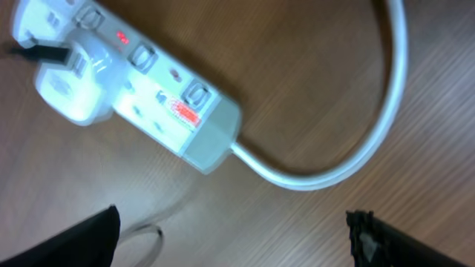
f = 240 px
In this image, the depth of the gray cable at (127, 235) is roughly 27 centimeters.
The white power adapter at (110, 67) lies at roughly 18 centimeters from the camera.
